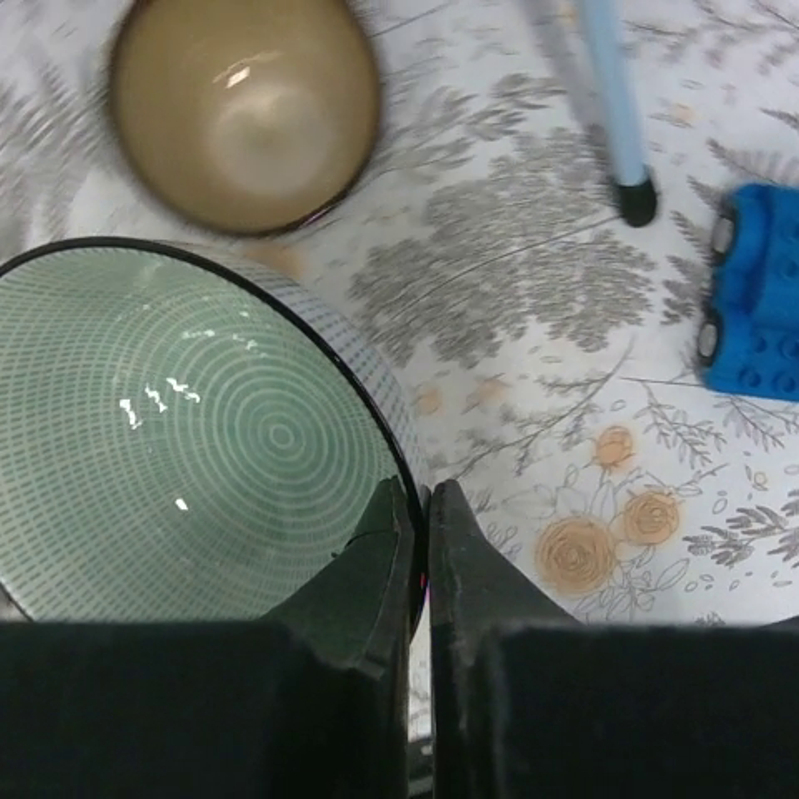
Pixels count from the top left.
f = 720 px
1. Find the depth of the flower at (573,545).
roughly 35.3 cm
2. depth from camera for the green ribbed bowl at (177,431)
roughly 18.4 cm
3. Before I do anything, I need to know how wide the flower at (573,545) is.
roughly 3.8 cm
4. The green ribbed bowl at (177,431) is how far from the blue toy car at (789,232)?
roughly 26.2 cm
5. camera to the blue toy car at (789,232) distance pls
roughly 30.4 cm
